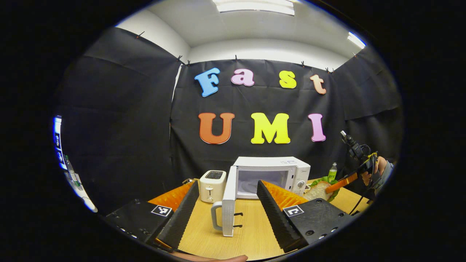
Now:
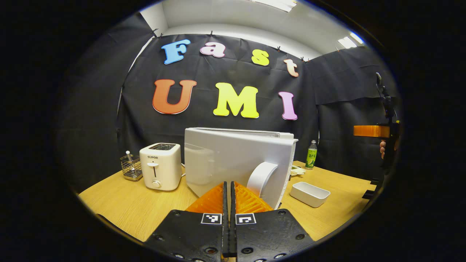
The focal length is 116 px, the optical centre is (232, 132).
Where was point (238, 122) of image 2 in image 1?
[272, 148]
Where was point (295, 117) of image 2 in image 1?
[323, 138]
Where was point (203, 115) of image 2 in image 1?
[243, 144]
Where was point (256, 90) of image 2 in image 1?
[287, 116]
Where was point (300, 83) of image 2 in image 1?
[328, 99]
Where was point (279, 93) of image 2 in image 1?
[309, 116]
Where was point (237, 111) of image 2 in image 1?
[271, 138]
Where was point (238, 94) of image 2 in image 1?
[271, 122]
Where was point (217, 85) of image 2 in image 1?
[252, 116]
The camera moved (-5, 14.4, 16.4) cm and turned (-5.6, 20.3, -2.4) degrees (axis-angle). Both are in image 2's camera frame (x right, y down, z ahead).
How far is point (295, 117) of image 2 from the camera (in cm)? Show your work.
In image 1: (323, 138)
Lens distortion: too large to triangulate
Depth: about 93.7 cm
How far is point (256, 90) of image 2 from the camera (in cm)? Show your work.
In image 1: (287, 116)
Lens distortion: too large to triangulate
Depth: about 90.0 cm
